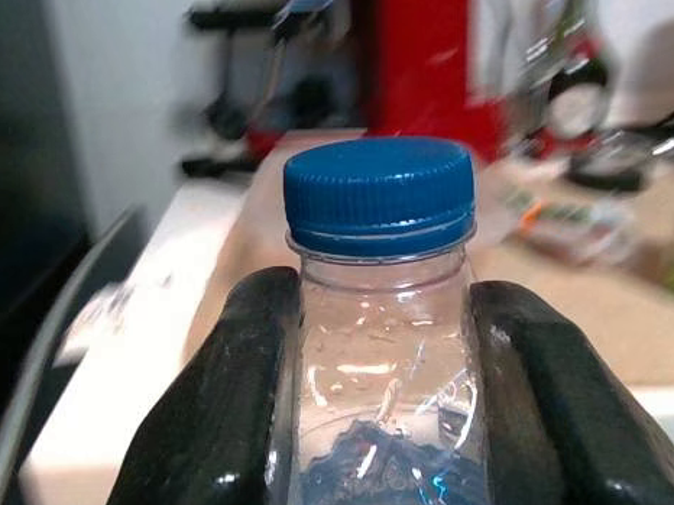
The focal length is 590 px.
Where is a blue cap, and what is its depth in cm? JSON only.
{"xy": [379, 196], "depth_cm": 8.3}
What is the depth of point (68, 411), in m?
0.258
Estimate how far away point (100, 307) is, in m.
0.350
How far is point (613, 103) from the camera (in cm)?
70.7
